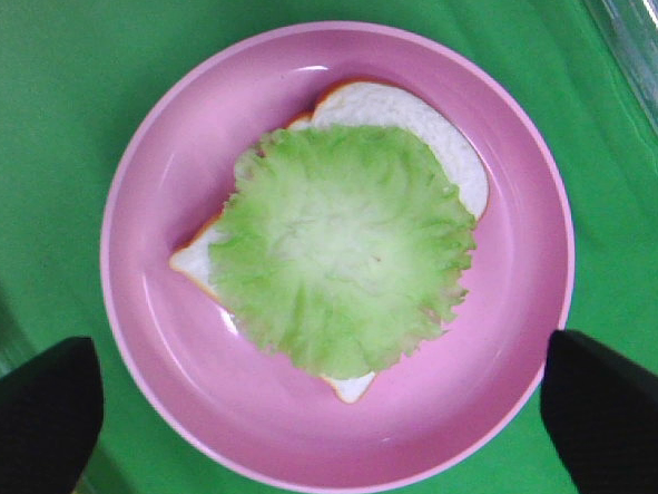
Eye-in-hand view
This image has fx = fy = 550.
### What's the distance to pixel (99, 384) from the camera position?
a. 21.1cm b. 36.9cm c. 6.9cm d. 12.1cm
d

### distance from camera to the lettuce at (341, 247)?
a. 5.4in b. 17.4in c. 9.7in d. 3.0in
c

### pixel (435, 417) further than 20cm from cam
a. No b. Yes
b

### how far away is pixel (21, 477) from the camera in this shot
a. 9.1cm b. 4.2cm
a

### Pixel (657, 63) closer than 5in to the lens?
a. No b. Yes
a

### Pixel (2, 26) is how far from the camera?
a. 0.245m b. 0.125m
a

